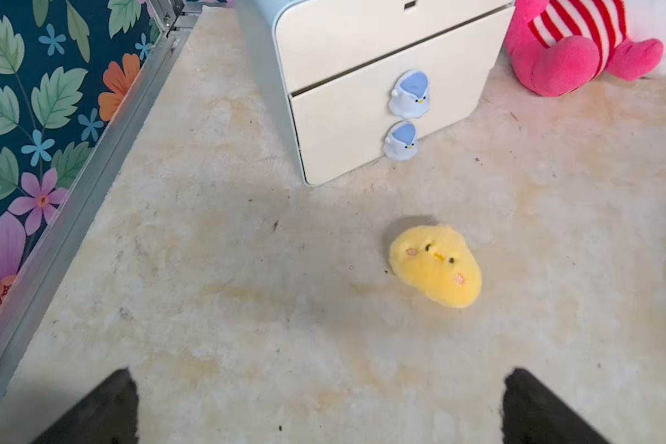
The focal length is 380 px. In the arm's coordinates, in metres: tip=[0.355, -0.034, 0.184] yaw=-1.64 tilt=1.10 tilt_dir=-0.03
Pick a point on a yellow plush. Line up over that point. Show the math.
Yellow plush: pixel (430, 259)
Going straight down, the gripper lands at: (351, 432)
Error right in the image ≈ 0.059 m
Error up in the image ≈ 0.092 m
Image right, in the arm's axes = (cos(yaw), sin(yaw)) = (cos(-1.64), sin(-1.64)) = (-0.069, -0.998)
Image up, in the arm's axes = (-sin(yaw), cos(yaw)) = (0.998, -0.069)
Move = error right · image right + error up · image up = 0.059 · (-0.069, -0.998) + 0.092 · (0.998, -0.069) = (0.088, -0.065) m
Goal = tip + move = (0.355, -0.034) + (0.088, -0.065) = (0.443, -0.099) m
Distance to move = √(0.088² + (-0.065)²) = 0.109 m
Already lined up (within 0.02 m)? 0.109 ≥ 0.02, so no
